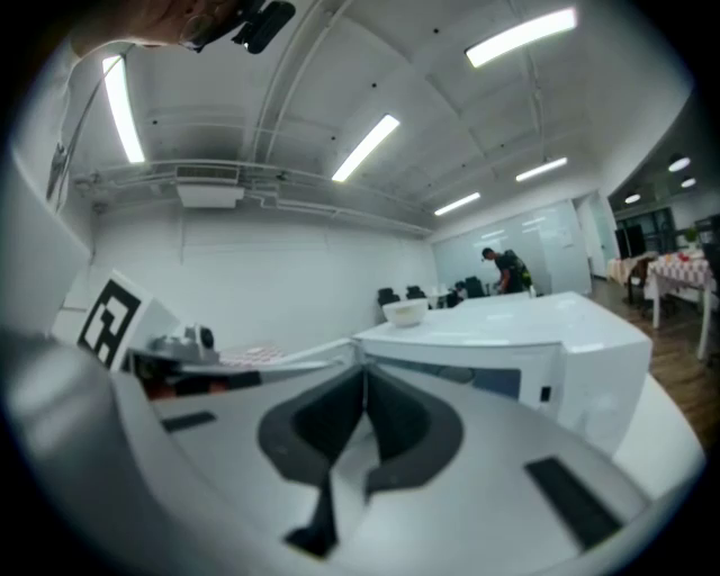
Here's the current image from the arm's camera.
Who's closer to the camera, the cup seen at (405, 312) or point (467, 232)?
(A) the cup seen at (405, 312) (B) point (467, 232)
A

Now determine: point (479, 264) or point (424, 206), which is farther from the camera?
(A) point (424, 206) (B) point (479, 264)
A

I want the one farther from the camera, point (287, 138) or point (414, 293).
(A) point (287, 138) (B) point (414, 293)
B

